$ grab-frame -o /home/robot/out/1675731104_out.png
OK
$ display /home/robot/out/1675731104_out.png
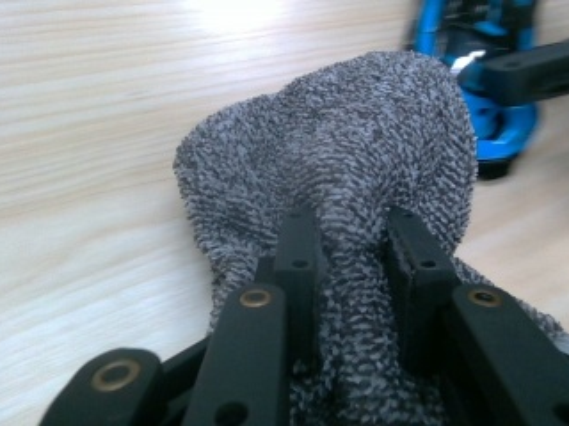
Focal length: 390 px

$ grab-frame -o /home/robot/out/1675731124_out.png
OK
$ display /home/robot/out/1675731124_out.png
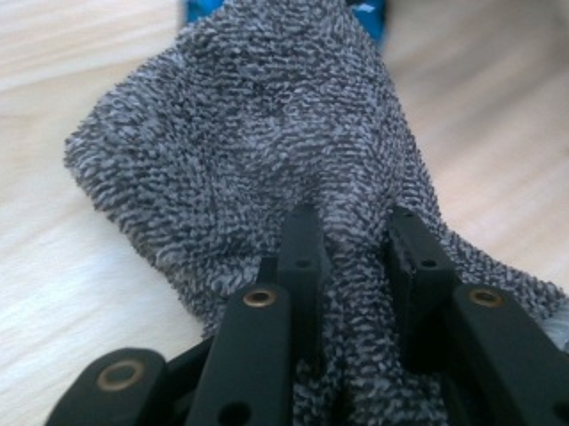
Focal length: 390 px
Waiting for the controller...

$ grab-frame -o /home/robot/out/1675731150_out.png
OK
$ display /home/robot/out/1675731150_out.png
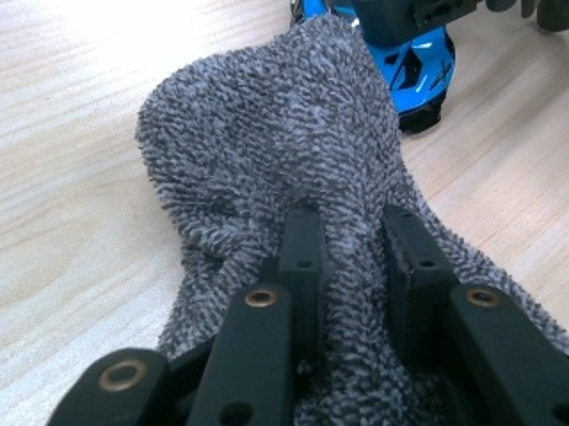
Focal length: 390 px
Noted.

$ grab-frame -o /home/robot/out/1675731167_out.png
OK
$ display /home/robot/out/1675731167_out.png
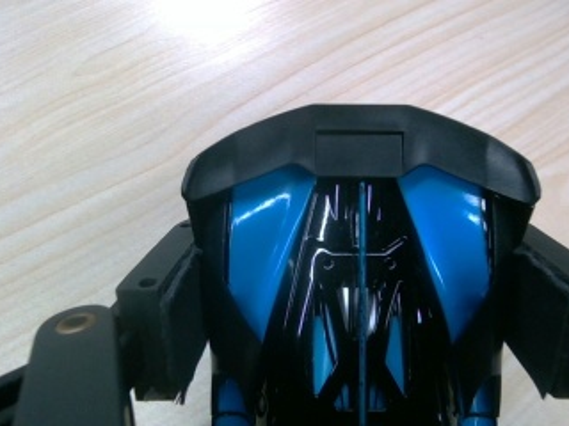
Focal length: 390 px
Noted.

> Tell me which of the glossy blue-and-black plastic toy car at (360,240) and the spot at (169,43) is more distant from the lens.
The spot at (169,43).
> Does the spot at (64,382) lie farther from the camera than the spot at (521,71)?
No.
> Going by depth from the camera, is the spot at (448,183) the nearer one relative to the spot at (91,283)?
Yes.
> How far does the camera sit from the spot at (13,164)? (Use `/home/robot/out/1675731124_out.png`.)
121 millimetres.
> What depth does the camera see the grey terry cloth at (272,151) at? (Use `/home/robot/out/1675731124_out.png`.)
93 millimetres.
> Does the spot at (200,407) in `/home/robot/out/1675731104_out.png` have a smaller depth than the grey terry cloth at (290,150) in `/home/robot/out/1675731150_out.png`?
Yes.
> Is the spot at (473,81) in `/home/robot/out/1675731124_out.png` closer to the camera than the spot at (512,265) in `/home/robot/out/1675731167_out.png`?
No.
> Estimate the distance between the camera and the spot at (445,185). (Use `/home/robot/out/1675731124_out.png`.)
141 millimetres.
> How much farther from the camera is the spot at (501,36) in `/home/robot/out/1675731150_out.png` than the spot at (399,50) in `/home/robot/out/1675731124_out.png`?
47 millimetres.
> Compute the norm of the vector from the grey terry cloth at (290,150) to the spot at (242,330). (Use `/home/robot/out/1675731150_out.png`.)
46 millimetres.
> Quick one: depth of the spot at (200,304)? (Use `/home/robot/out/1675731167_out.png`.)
82 millimetres.
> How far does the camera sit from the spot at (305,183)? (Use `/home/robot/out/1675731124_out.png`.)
92 millimetres.
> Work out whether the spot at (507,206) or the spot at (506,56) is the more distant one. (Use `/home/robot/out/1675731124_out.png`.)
The spot at (506,56).
